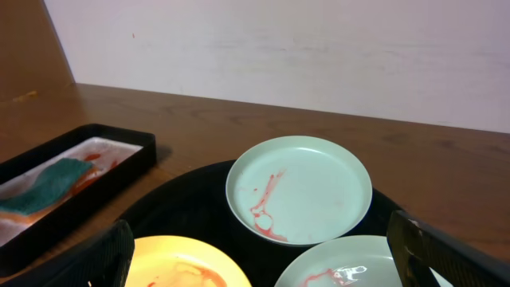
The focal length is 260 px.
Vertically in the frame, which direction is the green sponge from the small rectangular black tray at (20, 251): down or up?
up
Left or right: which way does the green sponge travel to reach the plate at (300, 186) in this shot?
right
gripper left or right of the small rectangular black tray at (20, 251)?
right
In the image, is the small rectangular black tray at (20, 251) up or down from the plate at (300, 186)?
down
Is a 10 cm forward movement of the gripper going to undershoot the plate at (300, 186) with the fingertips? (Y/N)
Y
